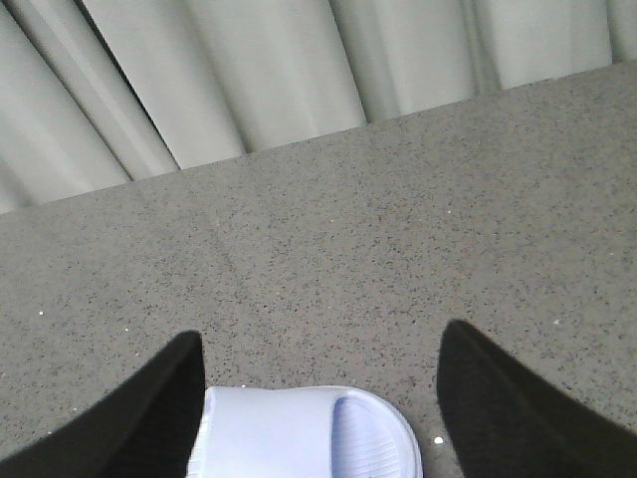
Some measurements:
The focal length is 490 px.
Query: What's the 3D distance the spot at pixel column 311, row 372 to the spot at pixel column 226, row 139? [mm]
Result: 377
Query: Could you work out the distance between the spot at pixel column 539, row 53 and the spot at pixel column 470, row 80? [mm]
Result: 81
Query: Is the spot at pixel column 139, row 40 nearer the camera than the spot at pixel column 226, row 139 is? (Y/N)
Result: Y.
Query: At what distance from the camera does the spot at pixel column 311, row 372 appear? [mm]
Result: 375
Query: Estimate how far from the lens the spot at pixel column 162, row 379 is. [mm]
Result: 88
